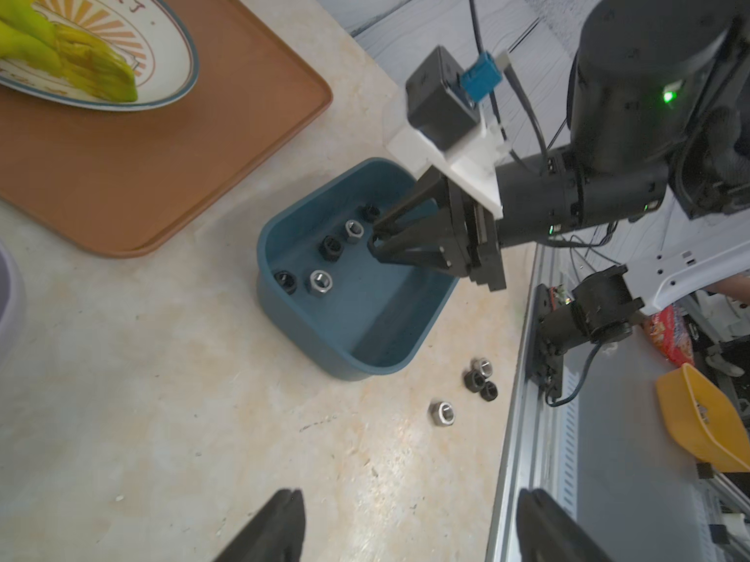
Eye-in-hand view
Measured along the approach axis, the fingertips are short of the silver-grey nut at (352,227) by 0.33 m.
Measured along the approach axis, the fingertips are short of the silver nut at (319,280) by 0.26 m.
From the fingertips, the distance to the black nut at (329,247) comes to 0.30 m.
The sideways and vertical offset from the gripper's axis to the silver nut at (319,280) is 0.08 m to the left and 0.04 m down.
